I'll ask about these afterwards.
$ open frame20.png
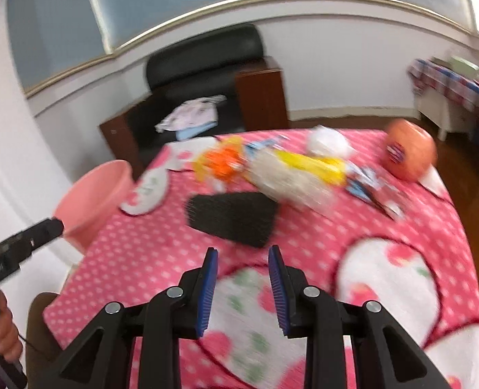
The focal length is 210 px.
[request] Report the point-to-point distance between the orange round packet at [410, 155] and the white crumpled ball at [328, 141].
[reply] 10.9 cm
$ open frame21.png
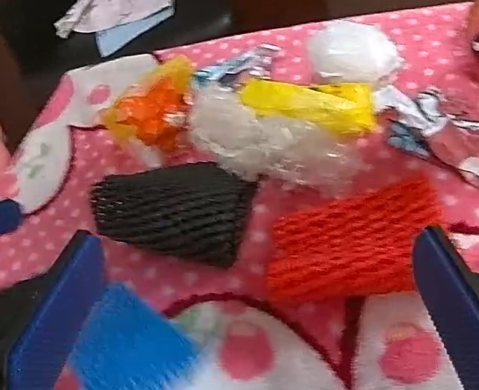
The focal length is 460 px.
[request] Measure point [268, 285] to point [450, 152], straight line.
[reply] 11.2 cm
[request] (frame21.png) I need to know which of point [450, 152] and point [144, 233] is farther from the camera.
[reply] Point [144, 233]
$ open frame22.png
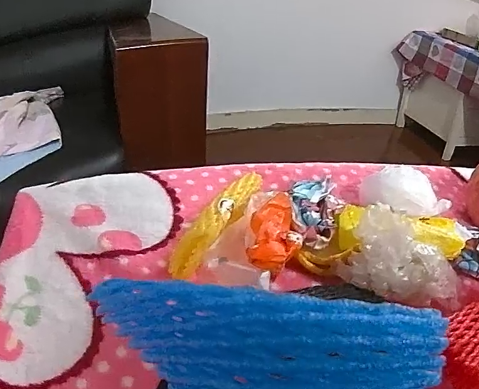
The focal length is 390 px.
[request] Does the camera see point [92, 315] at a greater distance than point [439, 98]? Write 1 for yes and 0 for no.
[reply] 0
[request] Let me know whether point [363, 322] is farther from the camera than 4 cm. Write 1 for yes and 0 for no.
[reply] 1
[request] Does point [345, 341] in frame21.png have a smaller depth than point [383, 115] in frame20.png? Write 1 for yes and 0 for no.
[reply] 1
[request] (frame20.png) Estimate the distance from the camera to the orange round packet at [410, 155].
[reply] 18.6 cm
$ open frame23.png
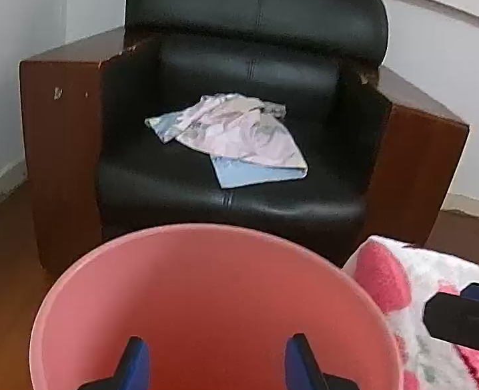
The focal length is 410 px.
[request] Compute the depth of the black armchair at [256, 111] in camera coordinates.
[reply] 97.7 cm
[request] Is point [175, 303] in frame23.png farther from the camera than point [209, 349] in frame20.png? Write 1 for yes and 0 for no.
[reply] 1
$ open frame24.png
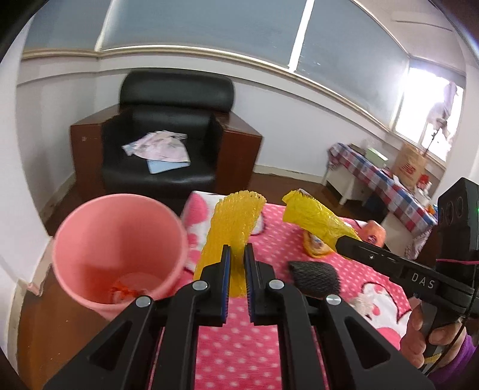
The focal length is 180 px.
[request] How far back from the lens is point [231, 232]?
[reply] 12.5 cm
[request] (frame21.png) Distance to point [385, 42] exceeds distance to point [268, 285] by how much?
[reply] 6.5 cm
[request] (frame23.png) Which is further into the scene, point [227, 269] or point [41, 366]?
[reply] Point [227, 269]
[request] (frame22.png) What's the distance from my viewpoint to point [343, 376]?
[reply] 6.9 cm
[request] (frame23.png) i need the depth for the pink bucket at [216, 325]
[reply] 32.7 cm
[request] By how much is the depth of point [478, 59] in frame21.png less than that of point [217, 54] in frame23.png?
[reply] 90.3 cm
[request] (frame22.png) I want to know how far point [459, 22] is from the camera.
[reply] 165.3 cm
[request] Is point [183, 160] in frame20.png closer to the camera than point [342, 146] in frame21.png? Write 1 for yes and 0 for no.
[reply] 0
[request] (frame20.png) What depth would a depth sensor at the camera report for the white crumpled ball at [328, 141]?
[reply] 24.3 cm
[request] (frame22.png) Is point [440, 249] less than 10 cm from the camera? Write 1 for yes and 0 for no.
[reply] 0
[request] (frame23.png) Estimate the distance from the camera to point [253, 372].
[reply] 33.3 cm
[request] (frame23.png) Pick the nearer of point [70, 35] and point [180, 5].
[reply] Point [180, 5]
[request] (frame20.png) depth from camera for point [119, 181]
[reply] 33.2 cm
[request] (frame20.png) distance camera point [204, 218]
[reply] 22.3 cm
